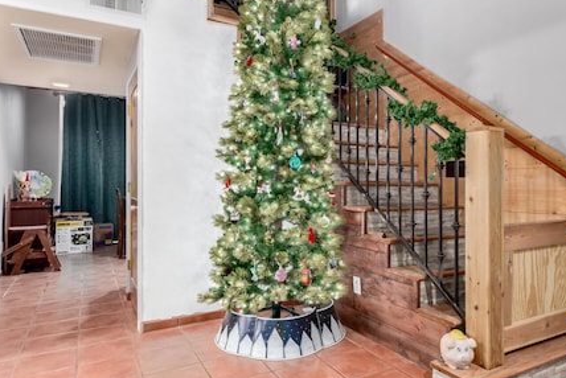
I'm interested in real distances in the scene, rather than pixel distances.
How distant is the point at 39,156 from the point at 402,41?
648 centimetres

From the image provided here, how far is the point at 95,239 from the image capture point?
292 inches

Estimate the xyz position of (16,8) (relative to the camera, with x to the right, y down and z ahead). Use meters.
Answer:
(-1.70, -1.16, 2.75)

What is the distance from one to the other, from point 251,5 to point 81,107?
6.00 m

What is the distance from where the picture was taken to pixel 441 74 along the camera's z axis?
3388 mm

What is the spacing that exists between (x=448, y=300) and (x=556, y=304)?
651 mm

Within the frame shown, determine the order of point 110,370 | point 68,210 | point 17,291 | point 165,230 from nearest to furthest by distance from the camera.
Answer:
point 110,370, point 165,230, point 17,291, point 68,210

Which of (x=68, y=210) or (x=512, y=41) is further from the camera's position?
(x=68, y=210)

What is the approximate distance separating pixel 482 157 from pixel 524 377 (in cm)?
110

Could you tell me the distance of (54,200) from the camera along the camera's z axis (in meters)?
7.49

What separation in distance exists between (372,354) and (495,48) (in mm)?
2326

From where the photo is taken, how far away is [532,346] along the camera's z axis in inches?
84.4

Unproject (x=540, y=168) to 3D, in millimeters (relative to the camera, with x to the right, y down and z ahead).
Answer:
(1701, -135, 2597)

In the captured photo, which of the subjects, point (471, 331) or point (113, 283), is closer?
point (471, 331)

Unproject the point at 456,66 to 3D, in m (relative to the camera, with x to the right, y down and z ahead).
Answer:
(1.42, -1.00, 3.25)

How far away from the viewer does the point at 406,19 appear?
3777 millimetres

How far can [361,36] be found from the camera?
4401mm

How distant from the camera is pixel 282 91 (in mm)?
2650

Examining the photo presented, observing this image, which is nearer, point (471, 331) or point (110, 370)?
point (471, 331)

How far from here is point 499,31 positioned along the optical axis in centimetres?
288

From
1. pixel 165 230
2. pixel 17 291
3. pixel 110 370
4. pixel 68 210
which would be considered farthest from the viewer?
pixel 68 210

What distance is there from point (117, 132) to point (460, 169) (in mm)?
7096

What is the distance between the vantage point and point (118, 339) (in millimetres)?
2966
